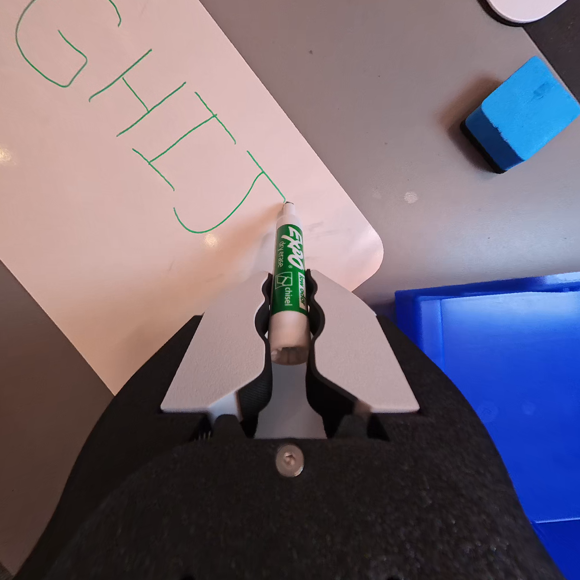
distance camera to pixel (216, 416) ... 2.5 in.
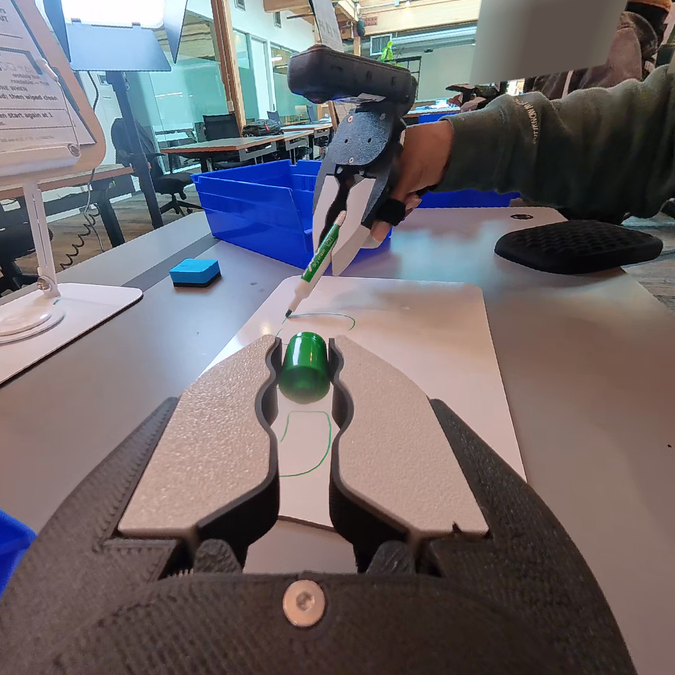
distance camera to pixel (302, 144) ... 195.6 in.
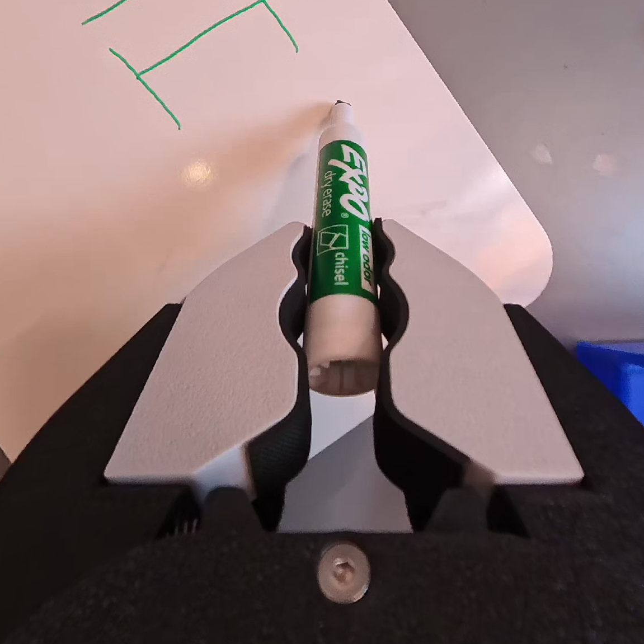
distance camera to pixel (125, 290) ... 7.4 in.
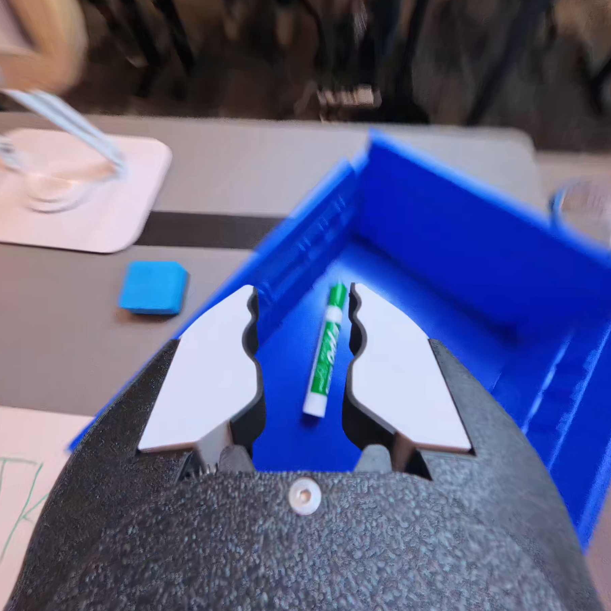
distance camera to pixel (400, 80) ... 46.3 in.
